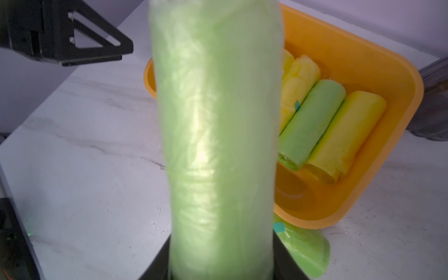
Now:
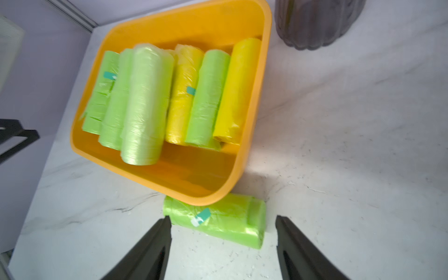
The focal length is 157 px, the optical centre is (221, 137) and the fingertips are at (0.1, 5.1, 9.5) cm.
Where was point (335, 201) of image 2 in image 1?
[380, 268]
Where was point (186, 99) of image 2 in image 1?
[291, 111]
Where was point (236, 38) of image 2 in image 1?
[352, 80]
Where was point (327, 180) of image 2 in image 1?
[380, 248]
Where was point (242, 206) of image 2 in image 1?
[318, 240]
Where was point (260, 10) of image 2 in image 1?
[412, 85]
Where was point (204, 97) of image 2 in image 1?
[312, 121]
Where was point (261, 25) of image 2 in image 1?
[396, 92]
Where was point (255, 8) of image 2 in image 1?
[400, 75]
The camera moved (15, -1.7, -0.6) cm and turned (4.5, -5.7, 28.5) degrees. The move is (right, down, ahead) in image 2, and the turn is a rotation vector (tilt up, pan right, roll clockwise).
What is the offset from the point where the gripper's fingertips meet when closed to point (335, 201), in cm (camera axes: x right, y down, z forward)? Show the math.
In image 1: (380, 268)
Lens distortion: small
Without the rotation = (380, 268) rotated by (-4.5, 5.7, -28.5) degrees = (484, 193)
Shift in x = 484 - 335 = 149 px
Pixels from centre = 484 - 221 = 263 px
Depth = (focal length * move right - pixels from centre * move ahead) / shift = (157 * 15 - 263 * (-0.6)) / 149 = (2355 - (-157.8)) / 149 = 2512.8 / 149 = 16.9 cm
Right of the camera ≈ 12.3 cm
Down from the camera ≈ 6.4 cm
Offset = (right, down, depth) - fingertips = (12.3, 6.4, 16.9) - (0.1, 5.1, 9.5) = (12.2, 1.3, 7.4) cm
If I closed now, would that point be between the fingertips? no
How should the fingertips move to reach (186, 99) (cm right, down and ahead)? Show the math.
In image 1: (291, 111)
Lens distortion: small
Without the rotation = (291, 111) rotated by (-4.5, 5.7, -28.5) degrees = (290, 87)
Shift in x = 290 - 186 = 104 px
Pixels from centre = 290 - 221 = 69 px
Depth = (focal length * move right - pixels from centre * move ahead) / shift = (157 * 15 - 69 * (-0.6)) / 104 = (2355 - (-41.4)) / 104 = 2396.4 / 104 = 23.0 cm
Right of the camera ≈ -5.0 cm
Down from the camera ≈ -5.1 cm
Offset = (right, down, depth) - fingertips = (-5.0, -5.1, 23.0) - (0.1, 5.1, 9.5) = (-5.1, -10.2, 13.5) cm
If I closed now, would that point be between the fingertips? no
